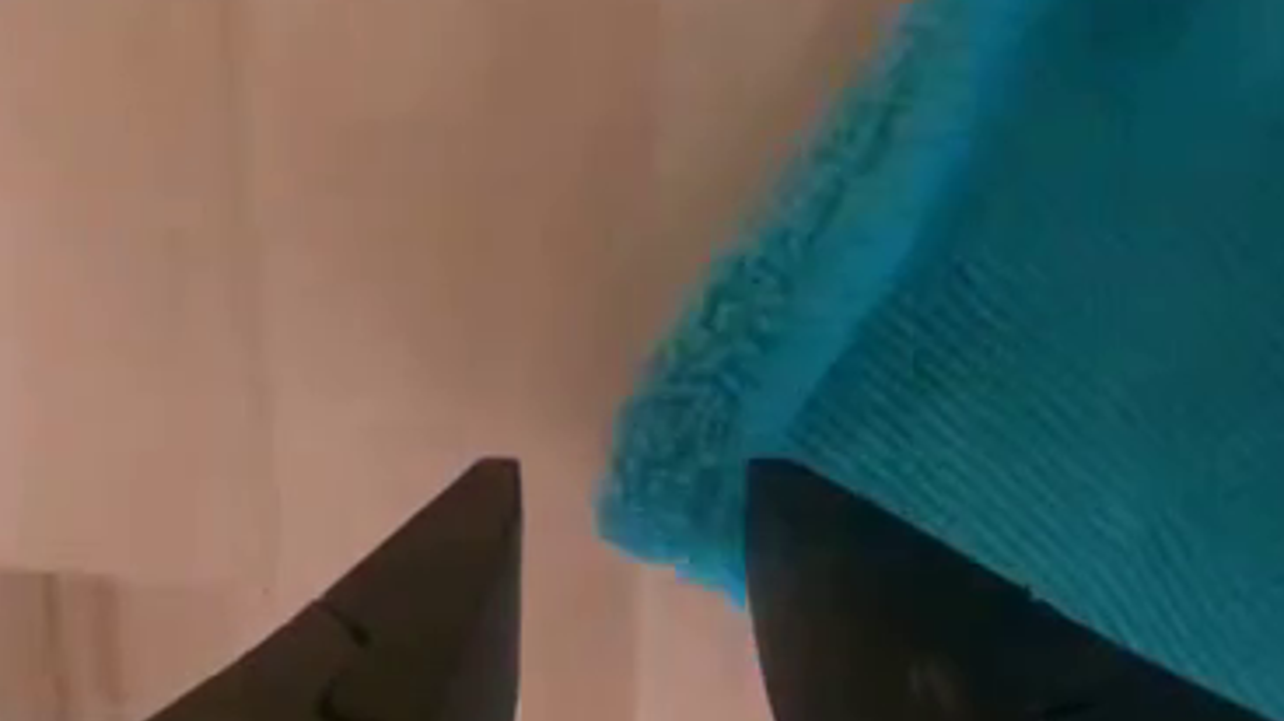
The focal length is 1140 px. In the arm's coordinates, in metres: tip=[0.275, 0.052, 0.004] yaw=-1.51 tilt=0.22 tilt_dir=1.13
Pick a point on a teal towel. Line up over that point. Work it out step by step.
Teal towel: at (1170, 302)
Spot straight below the gripper: (647, 453)
Offset right in the image ≈ 0.049 m
Offset up in the image ≈ 0.019 m
Image right, in the arm's axes = (cos(yaw), sin(yaw)) = (cos(-1.51), sin(-1.51)) = (0.061, -0.998)
Image up, in the arm's axes = (-sin(yaw), cos(yaw)) = (0.998, 0.061)
Move = offset right × image right + offset up × image up = 0.049 × (0.061, -0.998) + 0.019 × (0.998, 0.061) = (0.022, -0.048) m
Goal = tip + move = (0.275, 0.052) + (0.022, -0.048) = (0.297, 0.004) m
Length of the move = √(0.022² + (-0.048)²) = 0.053 m
Lined up to begin with (within 0.02 m)? 0.053 ≥ 0.02, so no
